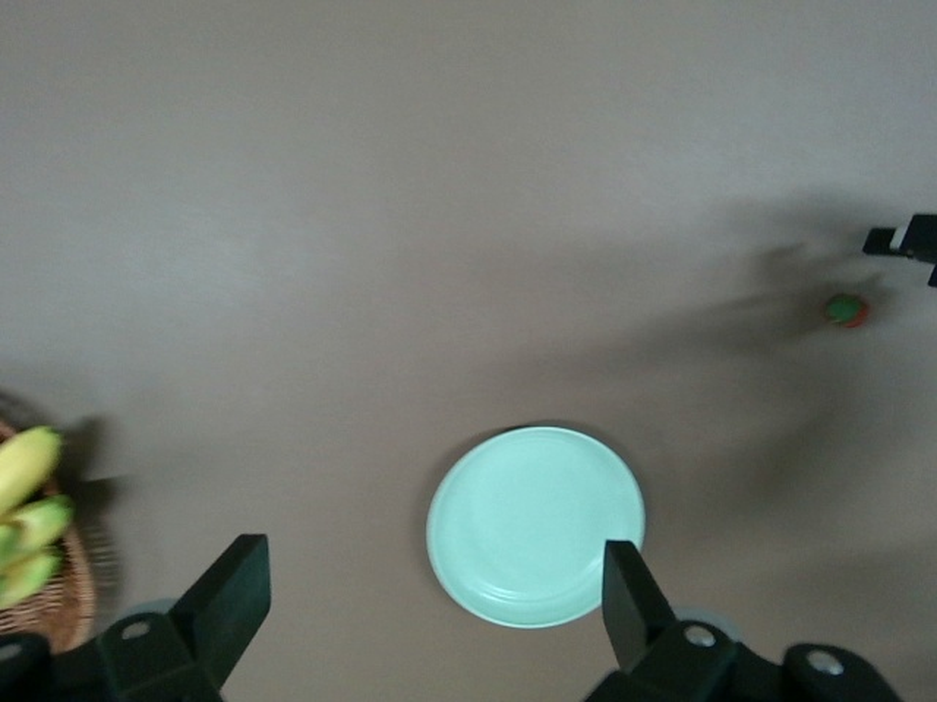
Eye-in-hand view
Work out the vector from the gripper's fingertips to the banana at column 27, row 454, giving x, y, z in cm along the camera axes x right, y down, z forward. (-33.5, 1.3, 27.1)
